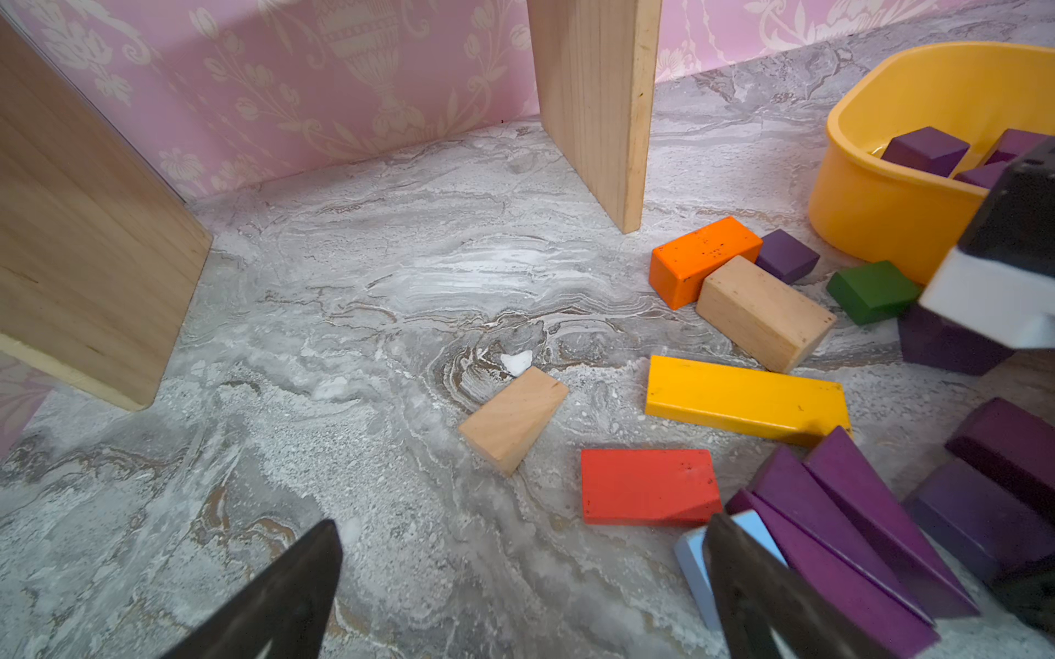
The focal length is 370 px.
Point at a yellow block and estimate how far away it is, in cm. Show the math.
Position in the image: (771, 406)
Endpoints: (744, 433), (754, 371)
Span in the image = √((754 - 744)² + (433 - 371)²) = 63 px
Actual span ≈ 3.1 cm
Distance = focal length × actual span / span in the image = 370 × 3.1 / 63 = 18.2 cm
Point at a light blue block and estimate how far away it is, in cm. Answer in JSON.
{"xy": [690, 543], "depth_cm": 14.3}
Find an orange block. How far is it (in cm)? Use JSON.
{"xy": [690, 257], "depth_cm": 22.8}
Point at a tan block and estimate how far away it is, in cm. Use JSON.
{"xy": [756, 310], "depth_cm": 19.8}
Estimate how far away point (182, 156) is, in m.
0.455
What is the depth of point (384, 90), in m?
0.431
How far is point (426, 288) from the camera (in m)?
0.294
